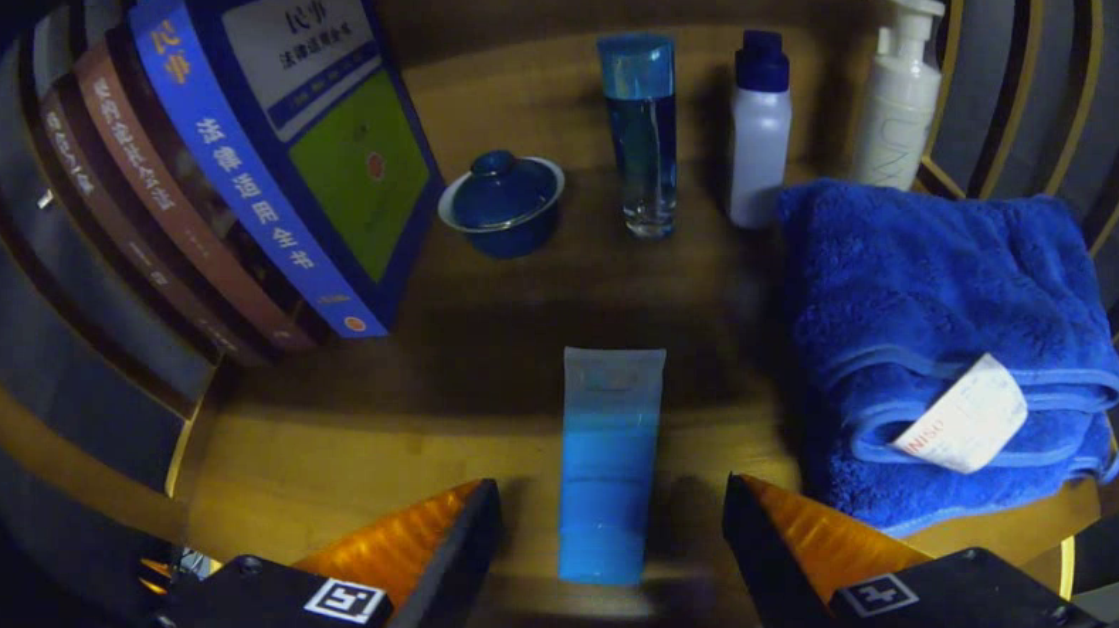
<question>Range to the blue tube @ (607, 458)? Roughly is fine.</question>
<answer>Roughly 18 cm from the viewpoint.</answer>
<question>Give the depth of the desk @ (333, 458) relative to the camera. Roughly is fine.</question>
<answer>Approximately 19 cm.</answer>
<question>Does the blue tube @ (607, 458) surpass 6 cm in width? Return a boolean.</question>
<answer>false</answer>
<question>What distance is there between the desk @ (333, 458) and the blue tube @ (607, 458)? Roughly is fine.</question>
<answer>14 cm</answer>
